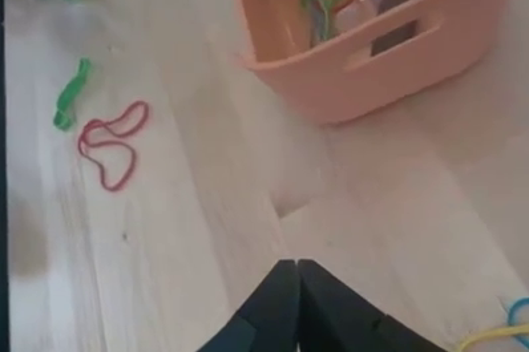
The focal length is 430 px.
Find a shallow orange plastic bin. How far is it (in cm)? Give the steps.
Pixel: (335, 81)
Endpoints: (251, 50), (487, 50)
Size in pixels = 487 - 251 = 236 px
Actual size ≈ 12.4 cm
Distance = focal length × actual size / size in pixels = 430 × 12.4 / 236 = 22.6 cm
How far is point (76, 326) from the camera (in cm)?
29.7
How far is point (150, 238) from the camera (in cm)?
29.6
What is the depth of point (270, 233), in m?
0.256
